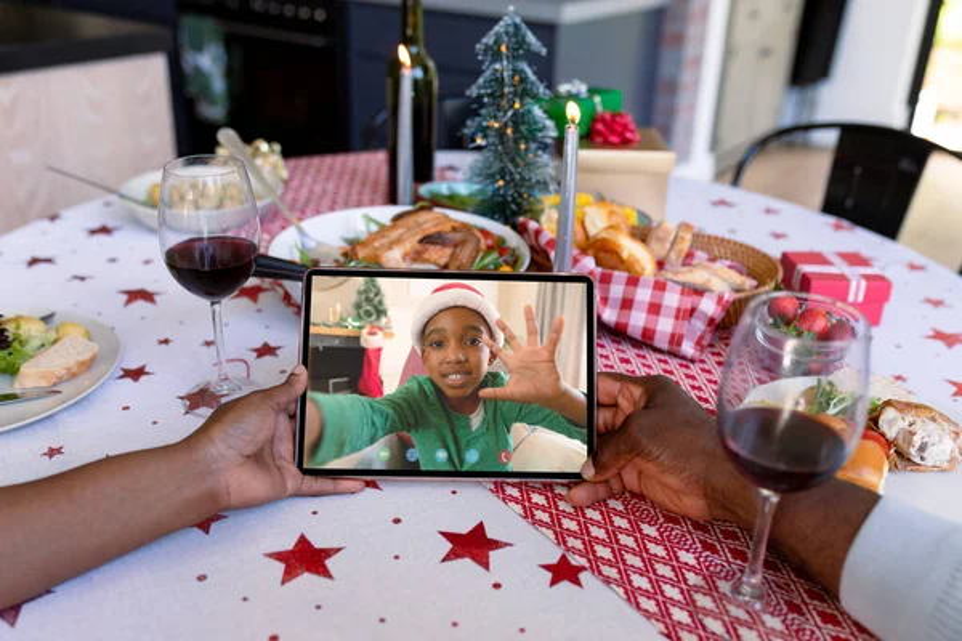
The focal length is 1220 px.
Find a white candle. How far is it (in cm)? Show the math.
Location: (568, 191)
Edge pixels: (561, 273), (573, 101)
Size in the image = sqrt((573 - 561)^2 + (273 - 101)^2) = 172 px
Actual size: about 16.6 cm
Depth = focal length * actual size / size in the image = 1220 * 16.6 / 172 = 117.7 cm
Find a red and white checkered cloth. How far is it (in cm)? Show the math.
Location: (645, 302)
Edge pixels: (518, 228), (712, 335)
Size in the image = sqrt((712 - 518)^2 + (335 - 228)^2) = 222 px
Actual size: about 22.0 cm
Depth = focal length * actual size / size in the image = 1220 * 22.0 / 222 = 120.9 cm
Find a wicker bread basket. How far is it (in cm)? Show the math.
Location: (722, 252)
Edge pixels: (533, 249), (780, 274)
Size in the image = sqrt((780 - 533)^2 + (274 - 249)^2) = 248 px
Actual size: about 27.1 cm
Depth = focal length * actual size / size in the image = 1220 * 27.1 / 248 = 133.3 cm
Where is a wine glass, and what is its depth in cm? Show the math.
Location: (789, 404)
Edge pixels: (747, 606), (815, 295)
Size in the image = sqrt((815 - 747)^2 + (606 - 295)^2) = 318 px
Actual size: about 22.9 cm
Depth = focal length * actual size / size in the image = 1220 * 22.9 / 318 = 87.9 cm
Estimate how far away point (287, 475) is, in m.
0.998
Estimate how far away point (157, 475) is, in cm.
95.4
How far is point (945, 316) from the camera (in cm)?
132.7
